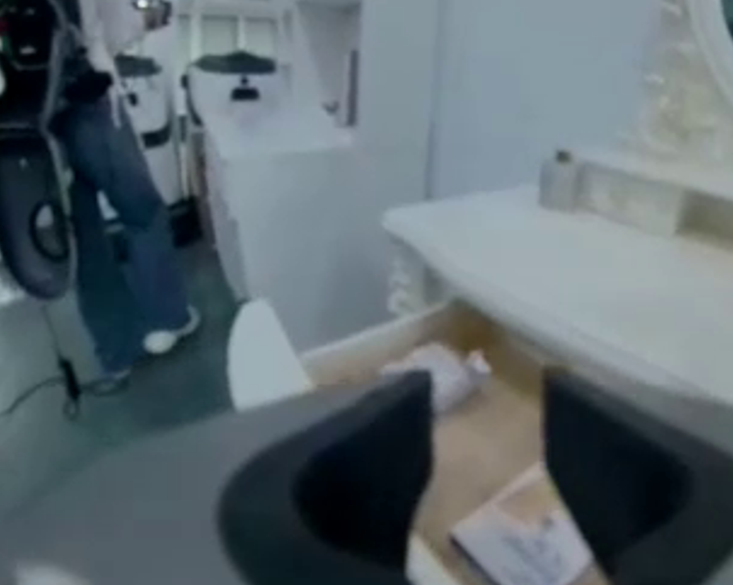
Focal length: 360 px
Next: the surface at column 376, row 276 or the drawer at column 463, row 436, which is closer to the camera?
The drawer at column 463, row 436
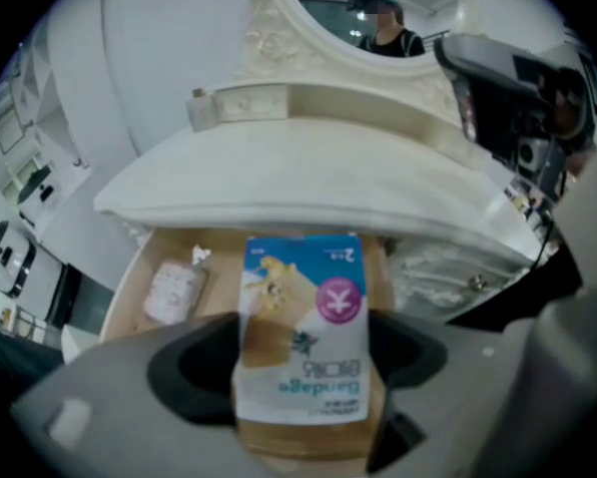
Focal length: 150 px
Next: the surface at column 354, row 208 or the surface at column 344, row 368, which is closer to the camera?
The surface at column 344, row 368
